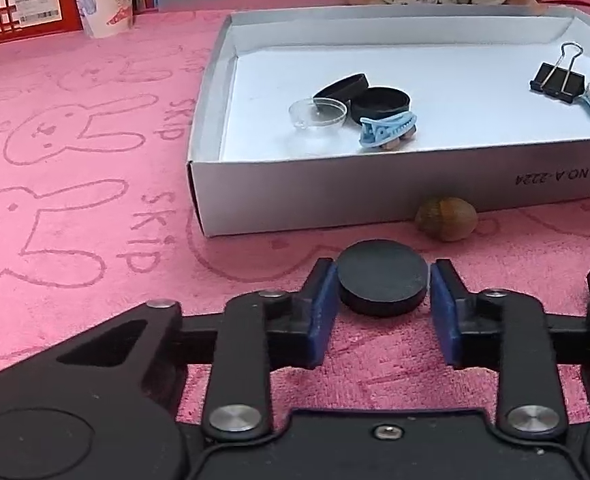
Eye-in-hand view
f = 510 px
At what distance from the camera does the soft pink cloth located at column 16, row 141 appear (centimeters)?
Roughly 29.9 centimeters from the viewpoint.
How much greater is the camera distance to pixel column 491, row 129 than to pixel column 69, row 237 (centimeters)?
Estimated 4.8 centimeters.
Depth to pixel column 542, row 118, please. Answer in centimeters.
About 27.7 centimeters.
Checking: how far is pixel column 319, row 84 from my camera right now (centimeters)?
Approximately 32.5 centimeters.
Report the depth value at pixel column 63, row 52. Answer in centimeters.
Somewhere near 44.7 centimeters.
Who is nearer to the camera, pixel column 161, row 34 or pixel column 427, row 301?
Pixel column 427, row 301 is closer.
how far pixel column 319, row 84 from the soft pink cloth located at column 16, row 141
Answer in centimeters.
Around 21.0 centimeters, point to point.
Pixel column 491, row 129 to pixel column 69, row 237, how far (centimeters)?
It comes to 23.1 centimeters.
